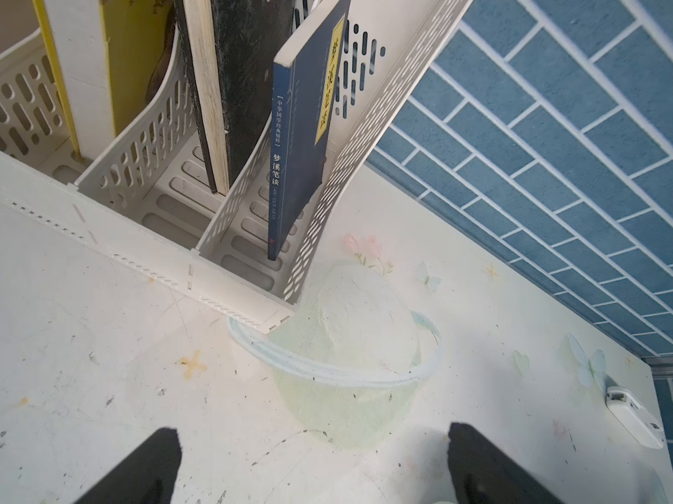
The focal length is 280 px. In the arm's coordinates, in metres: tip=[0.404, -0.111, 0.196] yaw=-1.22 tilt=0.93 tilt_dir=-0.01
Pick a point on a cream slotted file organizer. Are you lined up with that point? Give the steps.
Cream slotted file organizer: pixel (162, 157)
Spot straight below the gripper: (223, 405)
Gap right in the picture ≈ -0.084 m
Gap up in the picture ≈ 0.211 m
Picture right, in the arm's axes = (cos(yaw), sin(yaw)) = (cos(-1.22), sin(-1.22)) = (0.344, -0.939)
Picture up, in the arm's axes = (-sin(yaw), cos(yaw)) = (0.939, 0.344)
Move = gap right × picture right + gap up × picture up = -0.084 × (0.344, -0.939) + 0.211 × (0.939, 0.344) = (0.169, 0.151) m
New position = tip + move = (0.404, -0.111) + (0.169, 0.151) = (0.573, 0.040) m
Length of the move = √(0.169² + 0.151²) = 0.227 m
Lined up (within 0.02 m)? 0.227 ≥ 0.02, so no
